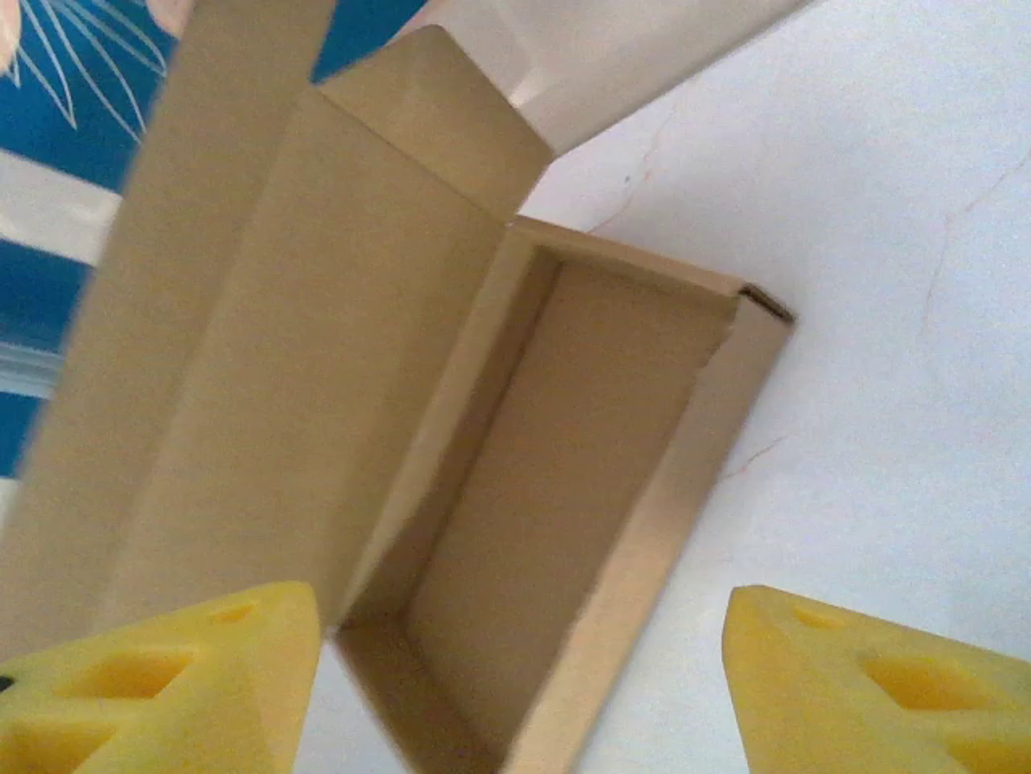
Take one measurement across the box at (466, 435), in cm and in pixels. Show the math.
True size ≈ 25.4 cm
Edge pixels: (88, 292), (691, 521)
Apparent size = √((691 - 88)² + (521 - 292)²) = 645 px
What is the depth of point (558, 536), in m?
0.355
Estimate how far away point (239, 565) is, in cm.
29.6
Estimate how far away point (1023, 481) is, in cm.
21.9
